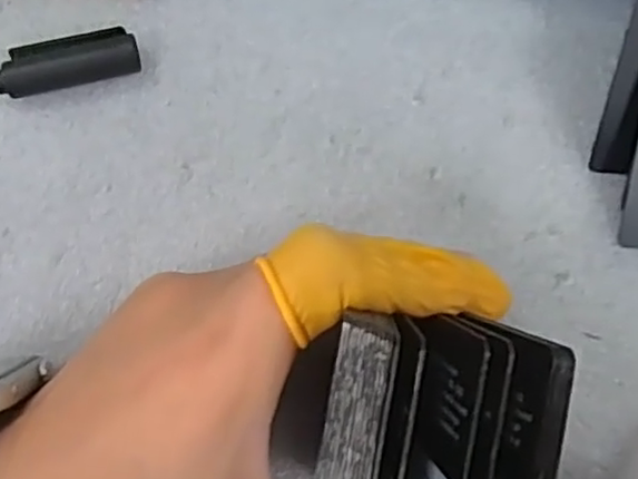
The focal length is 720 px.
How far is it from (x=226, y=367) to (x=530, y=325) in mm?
114

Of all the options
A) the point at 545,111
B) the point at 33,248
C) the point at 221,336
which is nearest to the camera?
the point at 221,336

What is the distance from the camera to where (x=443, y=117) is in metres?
0.230

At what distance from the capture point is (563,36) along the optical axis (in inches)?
9.32

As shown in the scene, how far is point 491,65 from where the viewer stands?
0.234 metres

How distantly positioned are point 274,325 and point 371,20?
0.409ft

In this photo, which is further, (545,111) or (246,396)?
(545,111)

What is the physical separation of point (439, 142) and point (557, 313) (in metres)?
0.061

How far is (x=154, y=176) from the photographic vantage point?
0.219 meters

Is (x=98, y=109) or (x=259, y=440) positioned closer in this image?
(x=259, y=440)

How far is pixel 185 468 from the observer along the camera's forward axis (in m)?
0.146

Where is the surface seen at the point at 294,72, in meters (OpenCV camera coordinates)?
(-0.008, -0.052, 0.225)

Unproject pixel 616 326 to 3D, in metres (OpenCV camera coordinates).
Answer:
(0.085, 0.025, 0.228)

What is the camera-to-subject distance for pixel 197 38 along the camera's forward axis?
0.223m

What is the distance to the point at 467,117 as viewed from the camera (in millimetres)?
231

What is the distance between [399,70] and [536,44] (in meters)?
0.043

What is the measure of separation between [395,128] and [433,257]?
70 millimetres

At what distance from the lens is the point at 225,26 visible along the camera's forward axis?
0.224m

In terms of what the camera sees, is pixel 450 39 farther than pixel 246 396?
Yes

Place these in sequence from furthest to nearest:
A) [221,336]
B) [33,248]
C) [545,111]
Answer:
1. [545,111]
2. [33,248]
3. [221,336]

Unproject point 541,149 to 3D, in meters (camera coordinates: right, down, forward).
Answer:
(0.066, -0.028, 0.231)

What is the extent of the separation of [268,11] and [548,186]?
0.101 metres

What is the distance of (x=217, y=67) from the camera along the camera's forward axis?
0.222 metres
